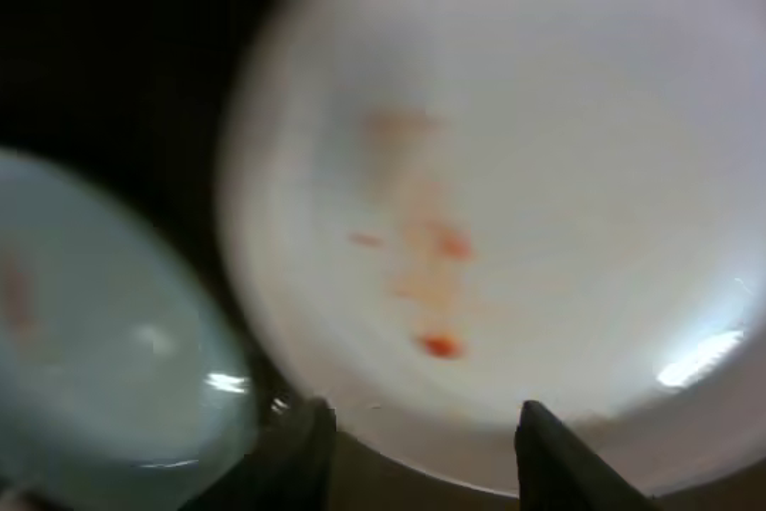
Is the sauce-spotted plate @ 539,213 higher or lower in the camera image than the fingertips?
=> higher
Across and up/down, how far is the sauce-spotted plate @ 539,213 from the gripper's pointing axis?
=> 3.8 centimeters right and 2.0 centimeters up
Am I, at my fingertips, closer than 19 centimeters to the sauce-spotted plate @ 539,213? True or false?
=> true
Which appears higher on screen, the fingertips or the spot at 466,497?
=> the fingertips
